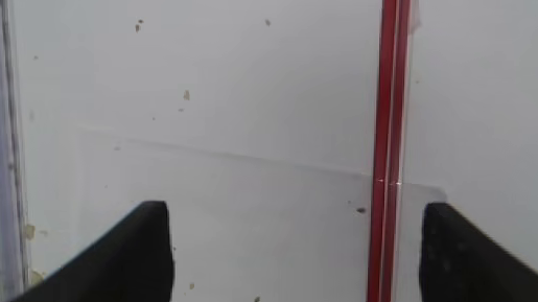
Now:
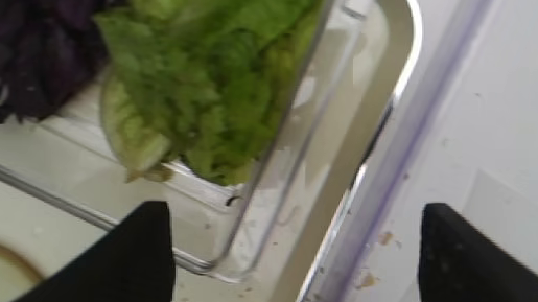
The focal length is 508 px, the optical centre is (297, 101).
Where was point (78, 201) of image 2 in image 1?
out of view
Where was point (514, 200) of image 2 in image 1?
[125, 143]
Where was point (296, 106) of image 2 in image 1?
out of view
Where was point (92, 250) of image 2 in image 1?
on the gripper
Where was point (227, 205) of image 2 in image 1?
out of view
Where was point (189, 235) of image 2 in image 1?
out of view
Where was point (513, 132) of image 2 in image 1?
[87, 77]
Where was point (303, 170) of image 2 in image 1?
out of view
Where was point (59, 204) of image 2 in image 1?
out of view
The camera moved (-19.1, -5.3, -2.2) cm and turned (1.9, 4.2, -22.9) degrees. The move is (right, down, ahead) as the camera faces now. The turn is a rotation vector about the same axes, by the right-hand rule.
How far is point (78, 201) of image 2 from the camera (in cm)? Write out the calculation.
In image 1: out of view, so can't triangulate
Depth by eye ≈ 25.0 cm
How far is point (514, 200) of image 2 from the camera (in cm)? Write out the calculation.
In image 1: (125, 143)
Lens distortion: small
Corrected for the turn = (125, 143) rotated by (-1.9, -4.2, 22.9) degrees = (77, 81)
Disparity in x = 77 − 514 = -437 px
Pixels from centre = 77 − 297 = -220 px
Depth = (focal length × move right − pixels from centre × move ahead) / disparity = (508 × (-19.1) − (-220) × (-2.2)) / (-437) = (-9702.8 − 484) / (-437) = -10186.8 / (-437) = 23.3 cm
